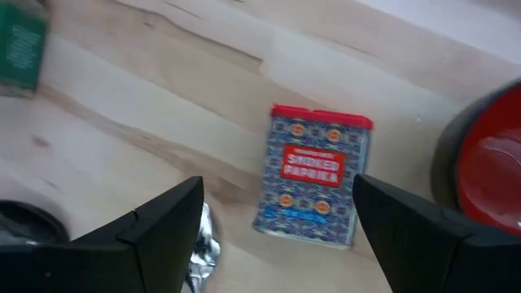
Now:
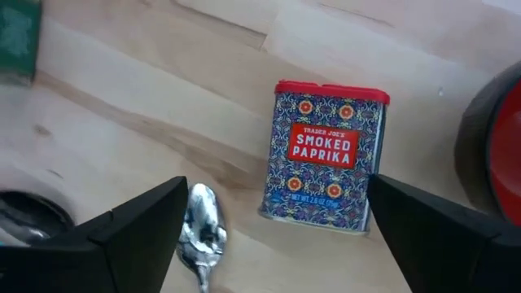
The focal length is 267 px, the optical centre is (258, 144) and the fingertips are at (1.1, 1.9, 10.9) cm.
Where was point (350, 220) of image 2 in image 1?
[336, 235]
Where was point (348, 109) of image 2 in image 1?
[335, 133]
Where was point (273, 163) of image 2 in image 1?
[267, 180]
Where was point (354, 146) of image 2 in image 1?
[341, 167]
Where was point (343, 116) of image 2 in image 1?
[332, 139]
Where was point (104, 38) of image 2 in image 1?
[107, 55]
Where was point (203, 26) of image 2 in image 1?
[203, 49]
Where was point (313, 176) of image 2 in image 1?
[303, 193]
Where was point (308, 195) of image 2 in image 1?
[299, 211]
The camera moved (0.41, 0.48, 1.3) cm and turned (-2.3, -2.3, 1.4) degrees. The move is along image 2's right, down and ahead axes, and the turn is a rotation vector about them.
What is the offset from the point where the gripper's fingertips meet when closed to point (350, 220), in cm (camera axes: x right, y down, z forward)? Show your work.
Match in image 1: (336, 235)
Lens distortion: small
Without the rotation = (336, 235) rotated by (2.3, 2.3, -1.4) degrees = (349, 222)
Parallax in y = 222 − 220 = 2 px, too small to triangulate
Depth by eye ≈ 14.5 cm
Right of the camera = (x − centre x) × depth / focal length = (350 − 258) × 14.5 / 267 = 5.0 cm
Down from the camera = (y − centre y) × depth / focal length = (220 − 144) × 14.5 / 267 = 4.1 cm
From the fingertips = (right, down, depth) − fingertips = (5.0, 4.1, 14.5) − (1.1, 1.9, 10.9) = (3.9, 2.2, 3.6) cm
Between the fingers? no
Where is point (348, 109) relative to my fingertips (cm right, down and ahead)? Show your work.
Match in image 1: (335, 133)
Lens distortion: small
Without the rotation = (335, 133) rotated by (2.3, 2.3, -1.4) degrees = (347, 120)
Parallax in y = 120 − 109 = 11 px
Pixels from centre = 120 − 144 = -24 px
Depth = (focal length × move down − pixels from centre × move ahead) / parallax = (267 × 0.48 − (-24) × 1.3) / 11 = (128.16 − (-31.2)) / 11 = 159.36 / 11 = 14.5 cm
Right of the camera = (x − centre x) × depth / focal length = (348 − 258) × 14.5 / 267 = 4.9 cm
Down from the camera = (y − centre y) × depth / focal length = (109 − 144) × 14.5 / 267 = -1.9 cm
From the fingertips = (right, down, depth) − fingertips = (4.9, -1.9, 14.5) − (1.1, 1.9, 10.9) = (3.8, -3.8, 3.6) cm
Between the fingers? no
